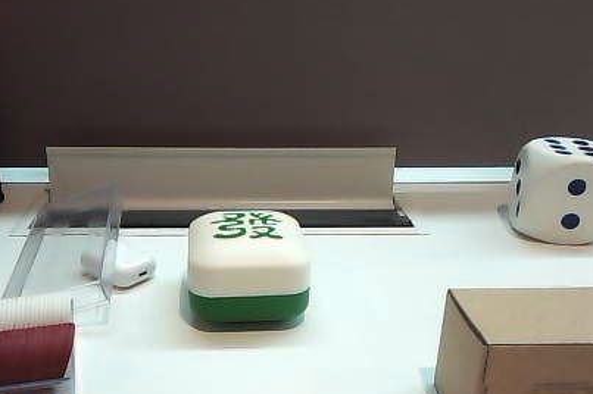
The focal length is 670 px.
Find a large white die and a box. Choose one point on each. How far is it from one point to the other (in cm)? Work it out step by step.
Large white die: pixel (565, 200), depth ≈ 60.2 cm
Box: pixel (543, 368), depth ≈ 34.0 cm
Difference across the image ≈ 17.3 cm
Depth difference = 60.2 − 34.0 = 26.2 cm
Straight-line distance = √(difference across the image² + depth difference²) = √(17.3² + 26.2²) = 31.4 cm
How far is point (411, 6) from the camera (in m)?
0.687
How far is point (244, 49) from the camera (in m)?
0.699
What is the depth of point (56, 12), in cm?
67.4
